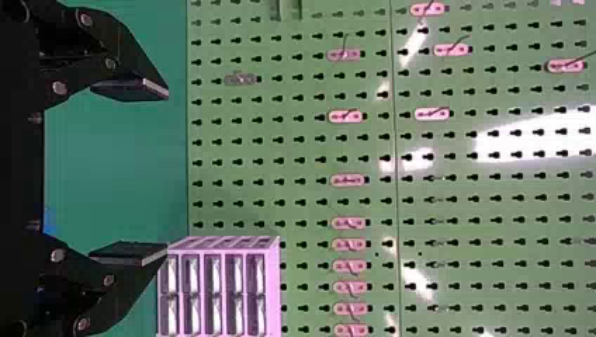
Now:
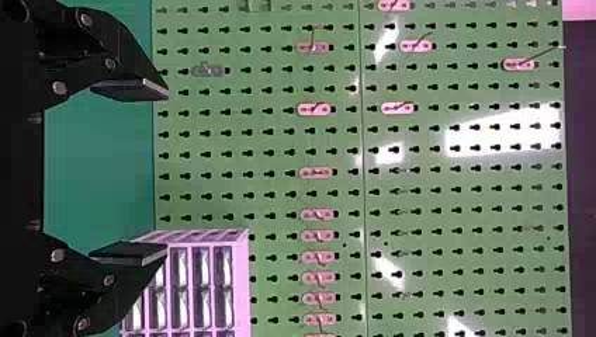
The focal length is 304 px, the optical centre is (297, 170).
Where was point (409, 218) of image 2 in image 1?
[445, 228]
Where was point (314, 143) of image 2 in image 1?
[345, 151]
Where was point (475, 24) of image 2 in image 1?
[516, 25]
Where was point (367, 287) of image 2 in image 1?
[401, 298]
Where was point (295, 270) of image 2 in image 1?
[326, 279]
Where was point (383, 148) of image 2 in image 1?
[416, 155]
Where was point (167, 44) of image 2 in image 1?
[201, 54]
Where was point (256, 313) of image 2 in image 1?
[287, 322]
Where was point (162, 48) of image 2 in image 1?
[196, 59]
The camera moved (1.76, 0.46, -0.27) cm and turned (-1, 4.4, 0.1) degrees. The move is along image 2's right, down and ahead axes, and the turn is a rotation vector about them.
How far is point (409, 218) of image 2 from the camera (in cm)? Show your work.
In image 1: (445, 228)
Lens distortion: small
Corrected for the turn = (445, 228) rotated by (1, -4.4, -0.1) degrees = (417, 220)
Shift in x = 417 - 409 = 8 px, too small to triangulate
Depth by eye ≈ 72.1 cm
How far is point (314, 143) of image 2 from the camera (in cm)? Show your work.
In image 1: (345, 151)
Lens distortion: small
Corrected for the turn = (345, 151) rotated by (1, -4.4, -0.1) degrees = (321, 146)
Shift in x = 321 - 314 = 7 px, too small to triangulate
Depth by eye ≈ 71.9 cm
